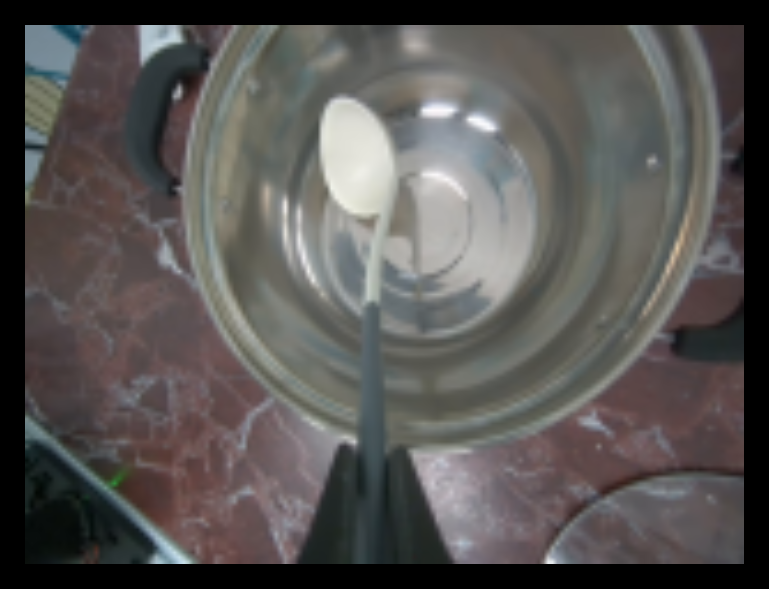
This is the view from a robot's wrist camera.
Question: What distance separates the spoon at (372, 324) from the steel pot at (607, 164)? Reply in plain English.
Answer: About 152 millimetres, straight-line.

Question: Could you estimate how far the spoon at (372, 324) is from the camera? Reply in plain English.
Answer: 119 millimetres.

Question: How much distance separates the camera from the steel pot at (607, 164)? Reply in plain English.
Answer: Estimated at 164 millimetres.

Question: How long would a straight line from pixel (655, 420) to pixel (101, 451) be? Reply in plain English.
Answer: 542 millimetres

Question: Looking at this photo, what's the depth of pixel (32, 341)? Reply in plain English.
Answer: Approximately 363 millimetres.

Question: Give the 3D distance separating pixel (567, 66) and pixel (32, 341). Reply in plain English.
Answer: My estimate is 596 millimetres.

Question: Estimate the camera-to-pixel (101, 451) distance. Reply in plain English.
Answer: Looks like 340 millimetres.

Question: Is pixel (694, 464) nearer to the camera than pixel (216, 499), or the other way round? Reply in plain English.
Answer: Pretty sure it's pixel (694, 464).

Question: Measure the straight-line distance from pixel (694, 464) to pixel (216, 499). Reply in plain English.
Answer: ~413 millimetres

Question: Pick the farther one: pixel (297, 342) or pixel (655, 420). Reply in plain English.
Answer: Pixel (655, 420), it's more distant.

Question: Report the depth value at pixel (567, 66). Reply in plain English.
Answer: It's 171 millimetres away.

